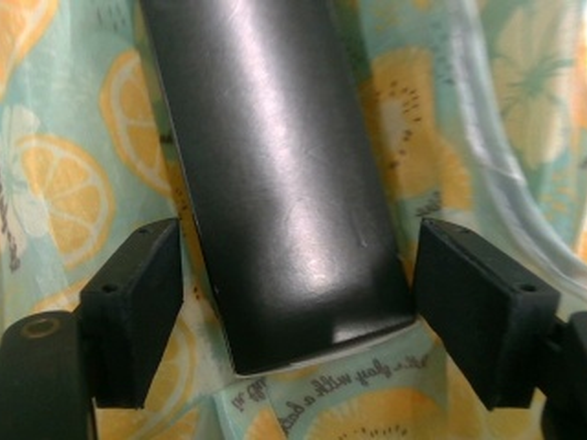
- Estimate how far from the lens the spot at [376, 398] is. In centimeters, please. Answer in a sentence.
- The spot at [376, 398] sits 11.5cm from the camera.
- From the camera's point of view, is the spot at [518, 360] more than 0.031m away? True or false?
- true
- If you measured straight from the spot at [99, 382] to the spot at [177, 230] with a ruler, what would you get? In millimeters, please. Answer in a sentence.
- Measured point to point, the spot at [99, 382] and the spot at [177, 230] are 37mm apart.
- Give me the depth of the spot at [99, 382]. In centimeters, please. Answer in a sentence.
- The camera sees the spot at [99, 382] at a depth of 6.6cm.
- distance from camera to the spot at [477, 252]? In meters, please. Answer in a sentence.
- Seen from the camera, the spot at [477, 252] lies at a depth of 0.078m.
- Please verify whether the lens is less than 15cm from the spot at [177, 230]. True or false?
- true
